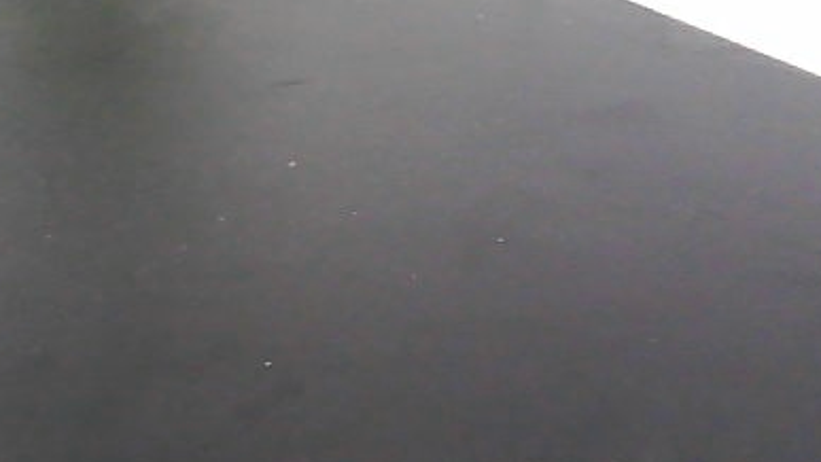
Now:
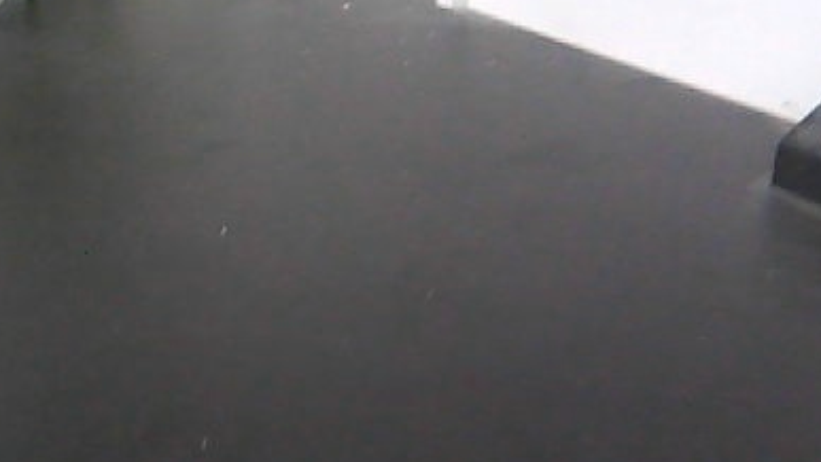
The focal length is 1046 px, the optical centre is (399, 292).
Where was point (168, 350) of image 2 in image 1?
[233, 273]
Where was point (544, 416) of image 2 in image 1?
[613, 367]
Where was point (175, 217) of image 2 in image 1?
[243, 147]
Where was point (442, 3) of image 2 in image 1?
out of view
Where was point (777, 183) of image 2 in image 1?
out of view
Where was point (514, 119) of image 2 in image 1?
[589, 78]
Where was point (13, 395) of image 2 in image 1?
[78, 303]
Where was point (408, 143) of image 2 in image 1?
[480, 93]
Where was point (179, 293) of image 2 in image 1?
[245, 220]
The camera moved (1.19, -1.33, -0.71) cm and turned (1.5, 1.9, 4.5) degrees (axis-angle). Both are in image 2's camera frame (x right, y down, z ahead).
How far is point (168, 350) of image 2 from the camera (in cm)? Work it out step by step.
Match in image 1: (233, 273)
Lens distortion: small
Corrected for the turn = (233, 273) rotated by (-1.5, -1.9, -4.5) degrees = (197, 315)
Parallax in y = 315 - 350 = -35 px
Pixels from centre = 315 - 292 = 23 px
Depth = (focal length * move down - pixels from centre * move ahead) / parallax = (1046 * (-1.33) - 23 * (-0.71)) / (-35) = (-1391.18 - (-16.33)) / (-35) = -1374.85 / (-35) = 39.3 cm
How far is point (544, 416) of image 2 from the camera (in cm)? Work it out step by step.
Match in image 1: (613, 367)
Lens distortion: small
Corrected for the turn = (613, 367) rotated by (-1.5, -1.9, -4.5) degrees = (584, 378)
Parallax in x = 584 - 544 = 40 px
Pixels from centre = 584 - 399 = 185 px
Depth = (focal length * move right - pixels from centre * move ahead) / parallax = (1046 * 1.19 - 185 * (-0.71)) / 40 = (1244.74 - (-131.35)) / 40 = 1376.09 / 40 = 34.4 cm
